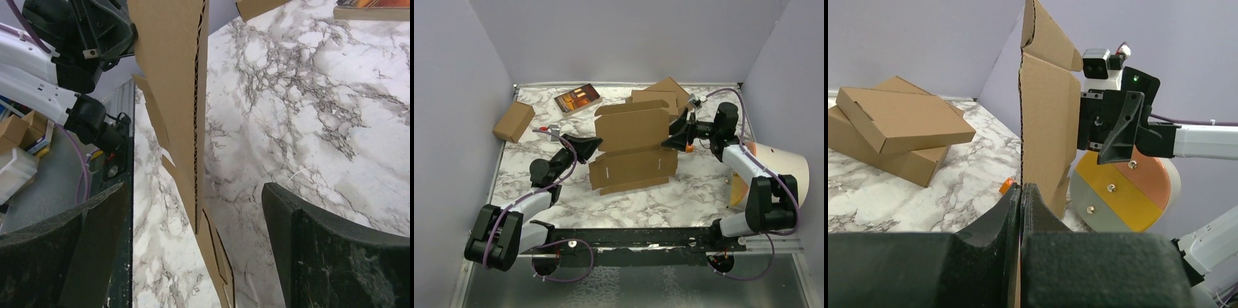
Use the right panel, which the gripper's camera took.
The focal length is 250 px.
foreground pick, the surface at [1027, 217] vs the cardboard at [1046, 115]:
the surface at [1027, 217]
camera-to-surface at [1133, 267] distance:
3.1 centimeters
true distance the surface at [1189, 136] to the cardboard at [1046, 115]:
34.5 centimeters
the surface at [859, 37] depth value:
51.4 centimeters
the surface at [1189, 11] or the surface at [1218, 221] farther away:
the surface at [1189, 11]
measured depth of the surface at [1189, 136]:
41.8 centimeters
